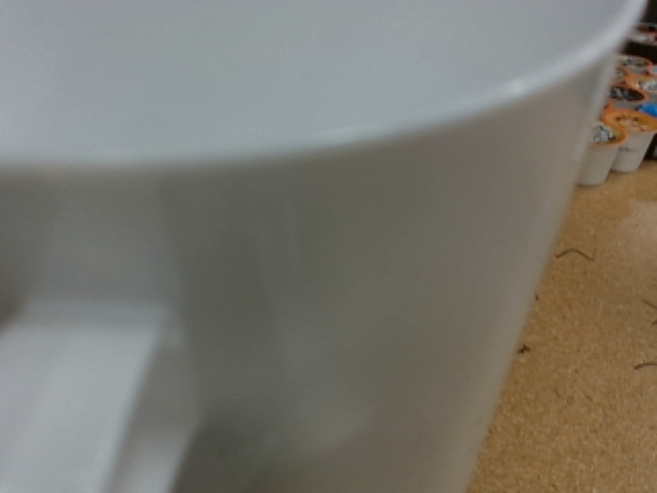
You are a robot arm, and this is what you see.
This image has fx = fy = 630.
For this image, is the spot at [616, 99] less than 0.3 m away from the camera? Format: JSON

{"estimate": false}

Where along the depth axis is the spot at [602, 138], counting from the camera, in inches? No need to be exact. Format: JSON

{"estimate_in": 21}

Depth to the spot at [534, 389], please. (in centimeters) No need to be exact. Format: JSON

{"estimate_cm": 36}

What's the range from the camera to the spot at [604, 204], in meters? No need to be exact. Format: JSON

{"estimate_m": 0.53}

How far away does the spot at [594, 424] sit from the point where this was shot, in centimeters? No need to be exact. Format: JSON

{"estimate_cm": 34}

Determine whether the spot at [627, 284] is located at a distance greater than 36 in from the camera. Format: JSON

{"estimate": false}

